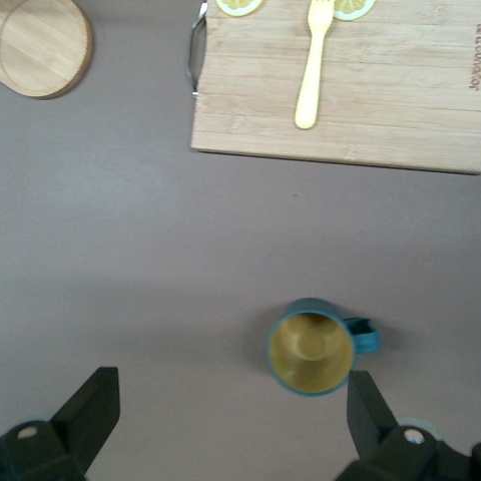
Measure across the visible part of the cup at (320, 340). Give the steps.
Real span ≈ 8.7 cm
Edges: (279, 382), (343, 317)
Apparent span = √((343 − 279)² + (382 − 317)²) = 91 px
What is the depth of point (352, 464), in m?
0.088
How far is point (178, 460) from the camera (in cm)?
48.0
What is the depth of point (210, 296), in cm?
47.3
